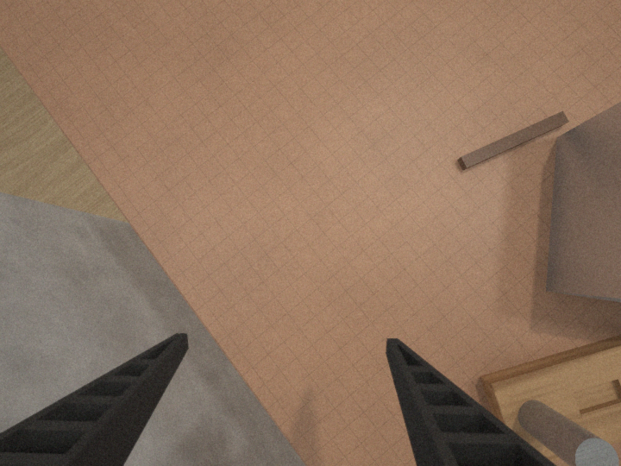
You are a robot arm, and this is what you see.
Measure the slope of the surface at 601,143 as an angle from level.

90 degrees

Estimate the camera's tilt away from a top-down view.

7 degrees

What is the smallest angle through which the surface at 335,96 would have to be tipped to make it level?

0 degrees

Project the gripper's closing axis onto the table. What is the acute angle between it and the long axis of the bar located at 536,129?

25 degrees

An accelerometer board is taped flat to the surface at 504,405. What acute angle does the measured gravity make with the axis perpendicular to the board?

1 degree

